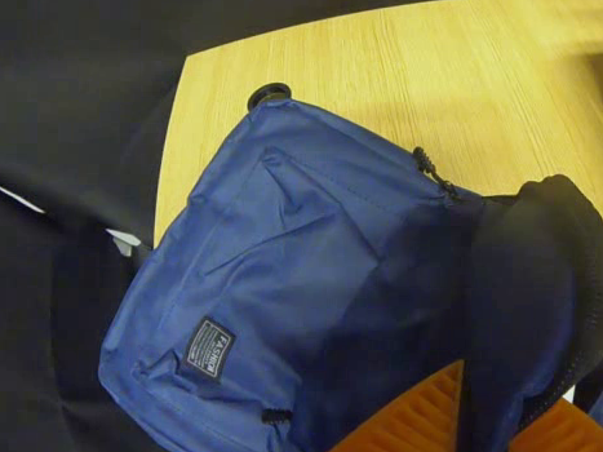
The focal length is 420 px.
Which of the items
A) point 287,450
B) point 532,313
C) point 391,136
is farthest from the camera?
point 391,136

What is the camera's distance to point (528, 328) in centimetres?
10.9

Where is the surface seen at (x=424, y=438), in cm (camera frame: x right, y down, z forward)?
(2.7, 6.5, 9.5)

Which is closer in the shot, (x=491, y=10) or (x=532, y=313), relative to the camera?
(x=532, y=313)

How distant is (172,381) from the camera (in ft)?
0.941

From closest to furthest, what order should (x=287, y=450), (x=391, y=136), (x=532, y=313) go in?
(x=532, y=313)
(x=287, y=450)
(x=391, y=136)

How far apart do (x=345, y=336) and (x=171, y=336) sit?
13.6 centimetres

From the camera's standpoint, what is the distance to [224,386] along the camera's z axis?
0.931 ft

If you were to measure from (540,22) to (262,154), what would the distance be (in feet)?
1.395

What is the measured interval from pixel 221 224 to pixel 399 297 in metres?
0.147

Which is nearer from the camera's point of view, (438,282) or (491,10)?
(438,282)

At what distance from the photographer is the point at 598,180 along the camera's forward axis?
330 millimetres

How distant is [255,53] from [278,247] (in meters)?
0.356

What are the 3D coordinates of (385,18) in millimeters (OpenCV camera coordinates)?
(91, -316, 488)

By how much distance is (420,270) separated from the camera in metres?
0.279

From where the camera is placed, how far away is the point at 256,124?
0.323m

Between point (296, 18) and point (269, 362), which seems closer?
point (269, 362)

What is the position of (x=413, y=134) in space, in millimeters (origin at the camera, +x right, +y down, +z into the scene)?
(115, -110, 415)

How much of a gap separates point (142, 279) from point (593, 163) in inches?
17.40

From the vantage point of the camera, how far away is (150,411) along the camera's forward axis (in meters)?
0.275

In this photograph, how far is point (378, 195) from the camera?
0.300m

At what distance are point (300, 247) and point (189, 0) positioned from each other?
37.4 cm

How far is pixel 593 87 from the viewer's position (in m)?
0.366
